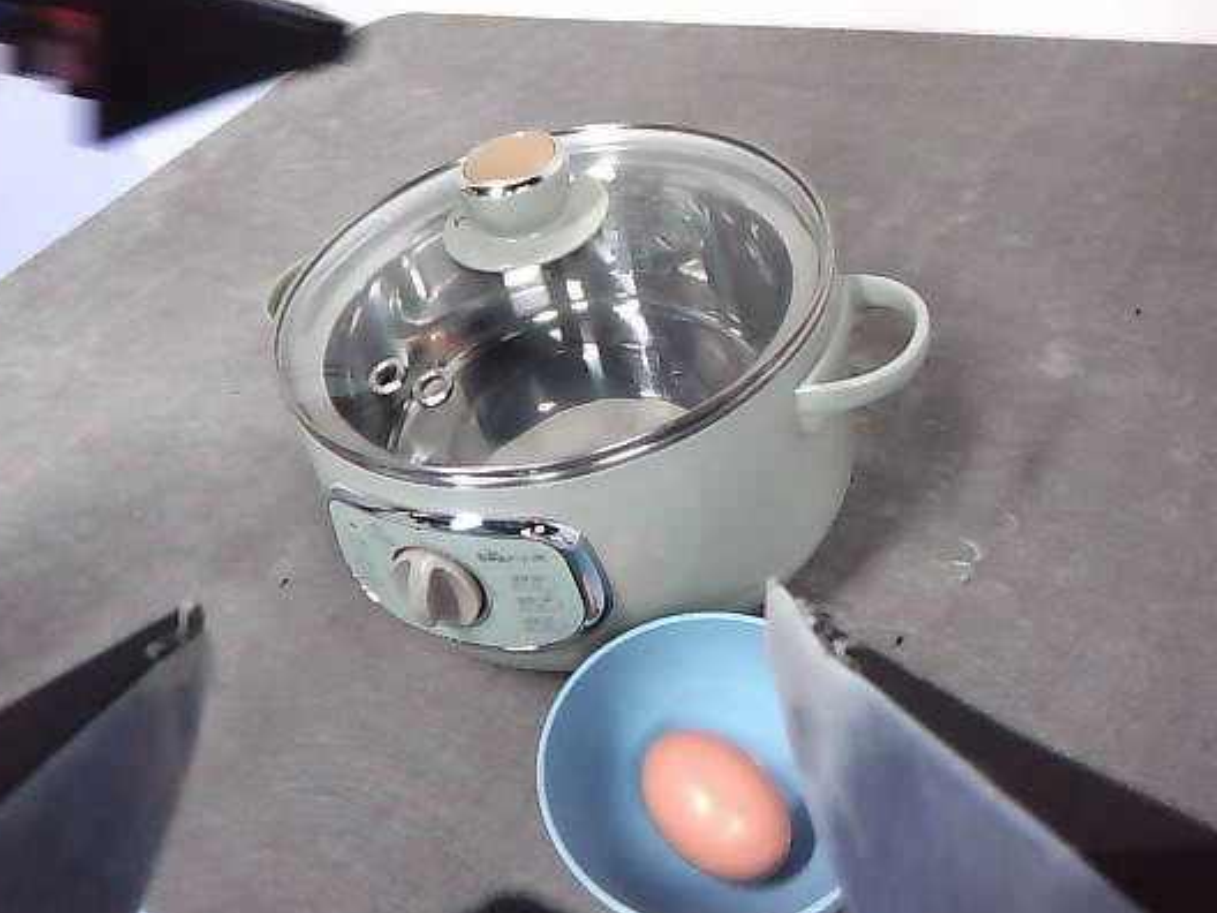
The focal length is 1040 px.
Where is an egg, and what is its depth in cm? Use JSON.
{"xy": [715, 803], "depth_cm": 35.7}
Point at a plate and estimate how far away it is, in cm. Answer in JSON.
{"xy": [572, 734], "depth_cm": 38.4}
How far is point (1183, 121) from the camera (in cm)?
62.9
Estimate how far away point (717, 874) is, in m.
0.35
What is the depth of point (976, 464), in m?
0.49
